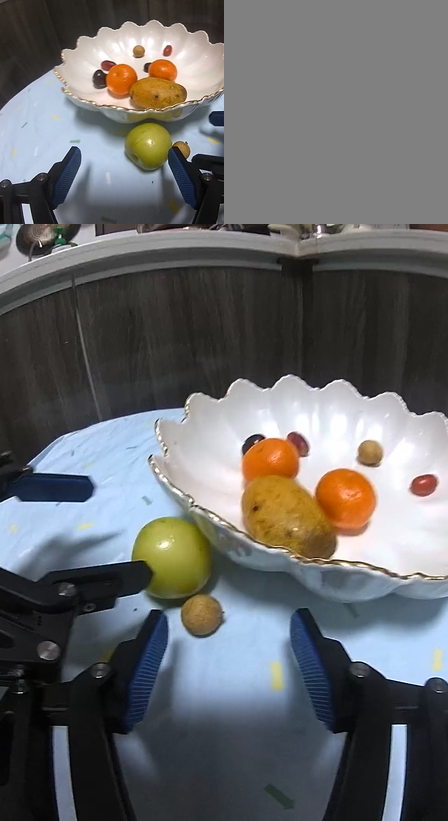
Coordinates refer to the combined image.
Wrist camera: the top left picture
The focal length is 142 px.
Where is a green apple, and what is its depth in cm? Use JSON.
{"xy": [147, 145], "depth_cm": 12.2}
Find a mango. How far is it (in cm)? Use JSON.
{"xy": [158, 91], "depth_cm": 16.5}
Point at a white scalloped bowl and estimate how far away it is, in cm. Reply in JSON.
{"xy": [89, 51], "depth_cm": 26.8}
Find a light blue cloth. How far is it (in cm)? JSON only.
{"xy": [38, 129], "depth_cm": 20.3}
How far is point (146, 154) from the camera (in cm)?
12.1
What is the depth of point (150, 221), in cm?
10.7
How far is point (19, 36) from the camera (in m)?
0.320
